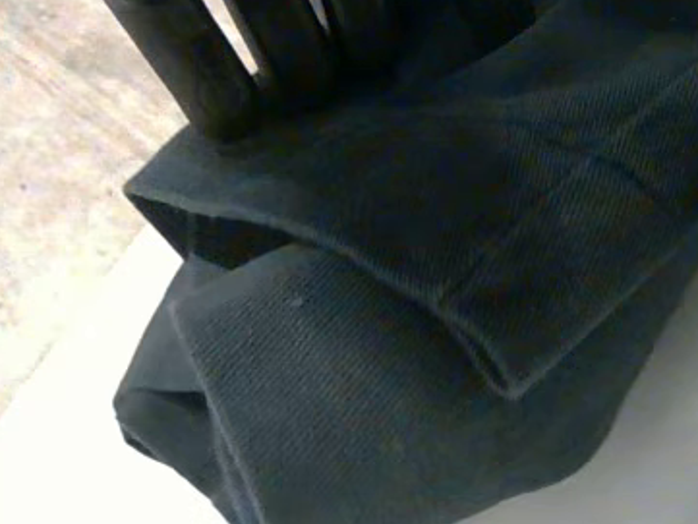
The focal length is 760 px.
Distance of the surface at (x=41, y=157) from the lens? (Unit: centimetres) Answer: 58cm.
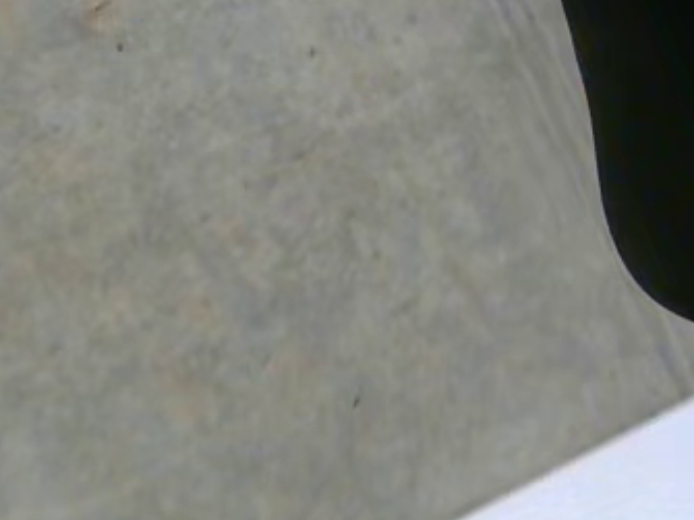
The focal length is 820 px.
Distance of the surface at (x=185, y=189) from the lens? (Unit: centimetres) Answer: 51cm.
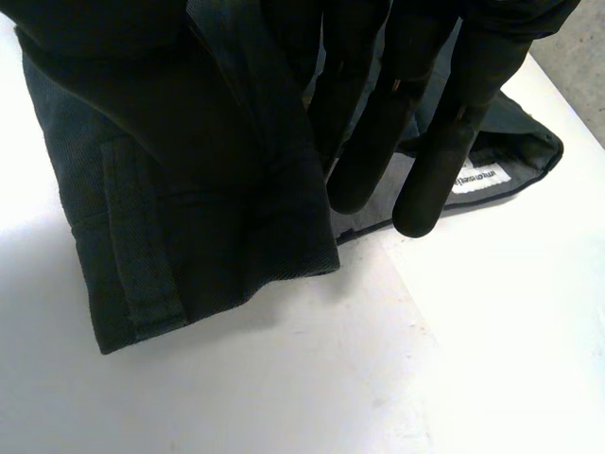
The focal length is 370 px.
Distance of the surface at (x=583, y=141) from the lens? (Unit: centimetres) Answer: 51cm.
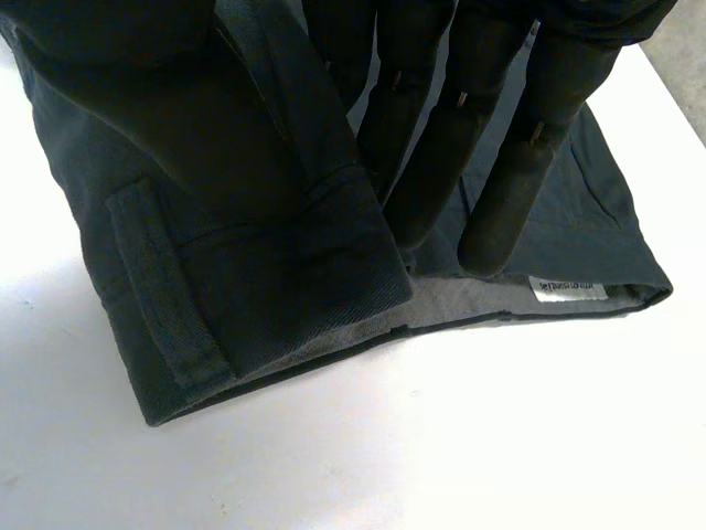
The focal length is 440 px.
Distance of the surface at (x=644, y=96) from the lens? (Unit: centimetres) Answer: 53cm.
